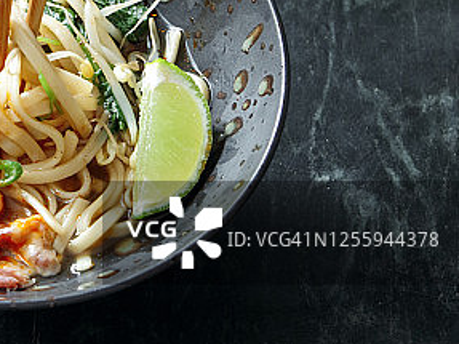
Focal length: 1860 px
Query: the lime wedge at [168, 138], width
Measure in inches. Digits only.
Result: 1.1
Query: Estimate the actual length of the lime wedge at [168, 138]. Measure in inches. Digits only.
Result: 2.2
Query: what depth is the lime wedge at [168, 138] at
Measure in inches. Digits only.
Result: 27.7
